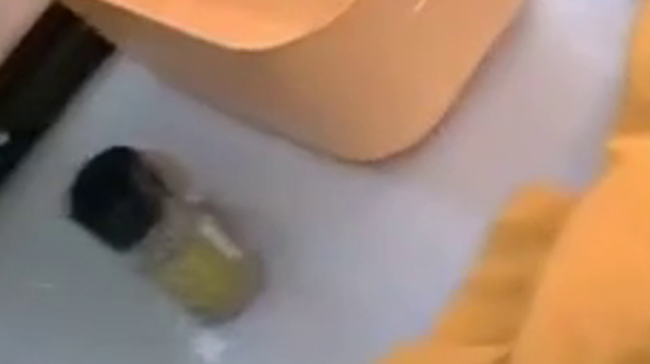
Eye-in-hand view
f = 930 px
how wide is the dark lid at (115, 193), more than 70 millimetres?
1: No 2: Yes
1
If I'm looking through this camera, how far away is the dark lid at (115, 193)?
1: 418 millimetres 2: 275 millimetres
1
